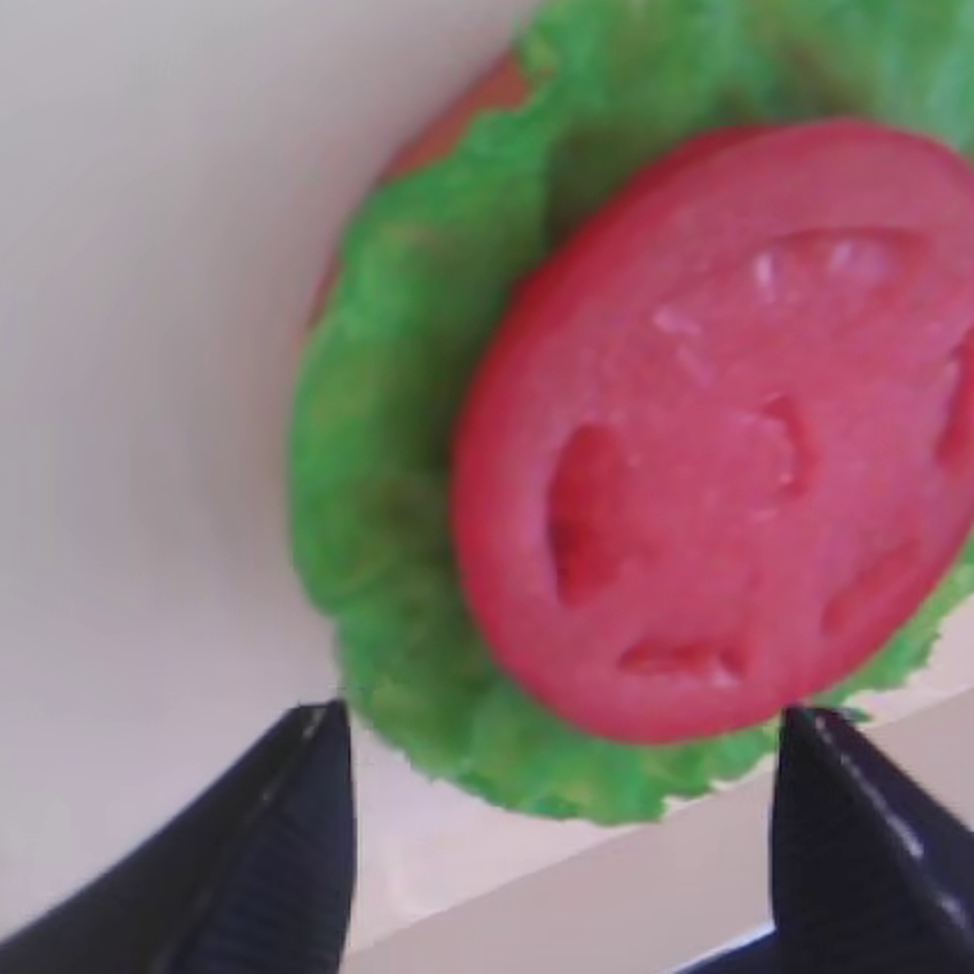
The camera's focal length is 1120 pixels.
What left-right shift would put the TCP in line with the tomato slice, in centimetres?
=> right: 2.0
what's the forward distance to the tomato slice from the fingertips along the approach axis
(in centimetres) Leave out the unit.
=> 1.9
wrist camera vertical offset from the gripper axis to the tomato slice
(in centimetres)
=> up: 3.3
